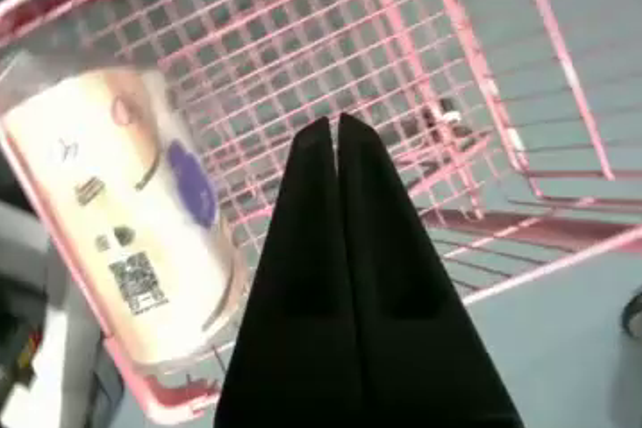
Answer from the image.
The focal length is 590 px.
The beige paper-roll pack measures 4.3 inches across.
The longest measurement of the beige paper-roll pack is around 7.4 inches.
